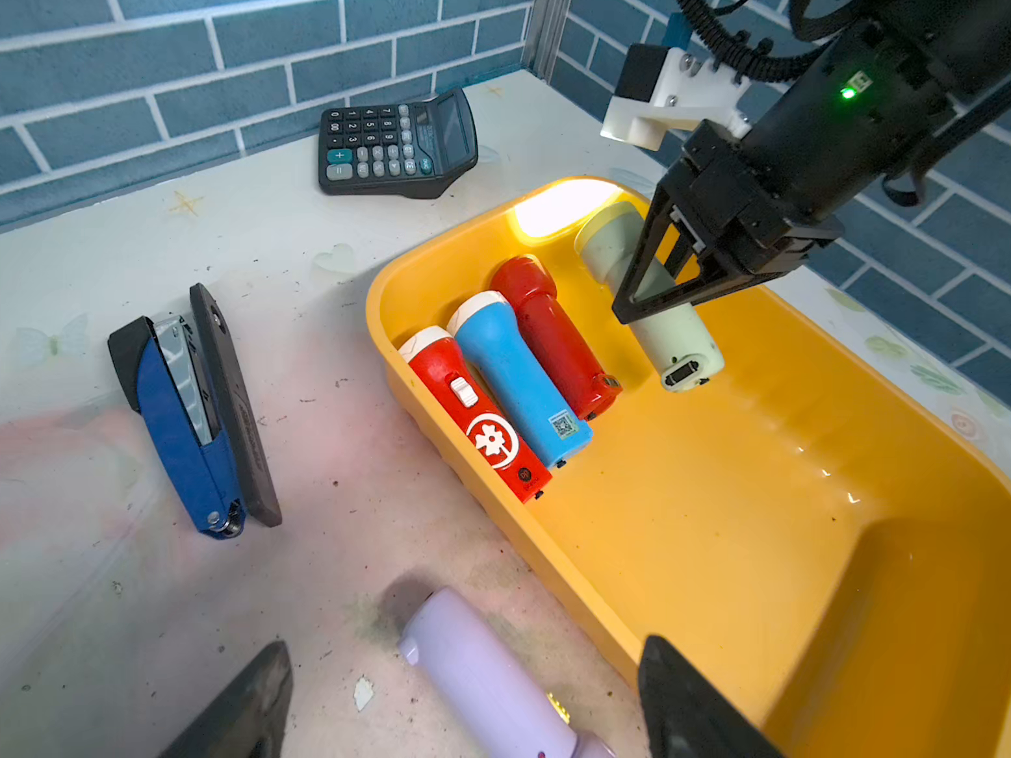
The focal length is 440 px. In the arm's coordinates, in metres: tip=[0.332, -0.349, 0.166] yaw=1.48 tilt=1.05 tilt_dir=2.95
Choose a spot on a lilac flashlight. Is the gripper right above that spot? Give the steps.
Lilac flashlight: at (483, 675)
Going straight down, the gripper lands at: (416, 677)
Error right in the image ≈ 0.028 m
Error up in the image ≈ 0.000 m
Image right, in the arm's axes = (cos(yaw), sin(yaw)) = (cos(1.48), sin(1.48)) = (0.091, 0.996)
Image up, in the arm's axes = (-sin(yaw), cos(yaw)) = (-0.996, 0.091)
Move = error right × image right + error up × image up = 0.028 × (0.091, 0.996) + 0.000 × (-0.996, 0.091) = (0.003, 0.028) m
Target = tip + move = (0.332, -0.349) + (0.003, 0.028) = (0.335, -0.321) m
Length of the move = √(0.003² + 0.028²) = 0.028 m
Lined up (within 0.02 m)? 0.028 ≥ 0.02, so no
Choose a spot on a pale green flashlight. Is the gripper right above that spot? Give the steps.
Pale green flashlight: at (665, 330)
Going straight down, the gripper lands at: (416, 677)
Error right in the image ≈ 0.144 m
Error up in the image ≈ 0.174 m
Image right, in the arm's axes = (cos(yaw), sin(yaw)) = (cos(1.48), sin(1.48)) = (0.091, 0.996)
Image up, in the arm's axes = (-sin(yaw), cos(yaw)) = (-0.996, 0.091)
Move = error right × image right + error up × image up = 0.144 × (0.091, 0.996) + 0.174 × (-0.996, 0.091) = (-0.160, 0.159) m
Target = tip + move = (0.332, -0.349) + (-0.160, 0.159) = (0.172, -0.190) m
Length of the move = √((-0.160)² + 0.159²) = 0.226 m
Lined up (within 0.02 m)? 0.226 ≥ 0.02, so no
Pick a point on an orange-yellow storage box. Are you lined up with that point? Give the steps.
Orange-yellow storage box: at (733, 519)
Going straight down, the gripper lands at: (416, 677)
Error right in the image ≈ 0.204 m
Error up in the image ≈ 0.083 m
Image right, in the arm's axes = (cos(yaw), sin(yaw)) = (cos(1.48), sin(1.48)) = (0.091, 0.996)
Image up, in the arm's axes = (-sin(yaw), cos(yaw)) = (-0.996, 0.091)
Move = error right × image right + error up × image up = 0.204 × (0.091, 0.996) + 0.083 × (-0.996, 0.091) = (-0.064, 0.211) m
Target = tip + move = (0.332, -0.349) + (-0.064, 0.211) = (0.268, -0.138) m
Length of the move = √((-0.064)² + 0.211²) = 0.220 m
Lined up (within 0.02 m)? 0.220 ≥ 0.02, so no
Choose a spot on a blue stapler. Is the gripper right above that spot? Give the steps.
Blue stapler: at (194, 405)
Going straight down, the gripper lands at: (416, 677)
Error right in the image ≈ -0.134 m
Error up in the image ≈ 0.123 m
Image right, in the arm's axes = (cos(yaw), sin(yaw)) = (cos(1.48), sin(1.48)) = (0.091, 0.996)
Image up, in the arm's axes = (-sin(yaw), cos(yaw)) = (-0.996, 0.091)
Move = error right × image right + error up × image up = -0.134 × (0.091, 0.996) + 0.123 × (-0.996, 0.091) = (-0.135, -0.122) m
Target = tip + move = (0.332, -0.349) + (-0.135, -0.122) = (0.197, -0.471) m
Length of the move = √((-0.135)² + (-0.122)²) = 0.182 m
Lined up (within 0.02 m)? 0.182 ≥ 0.02, so no
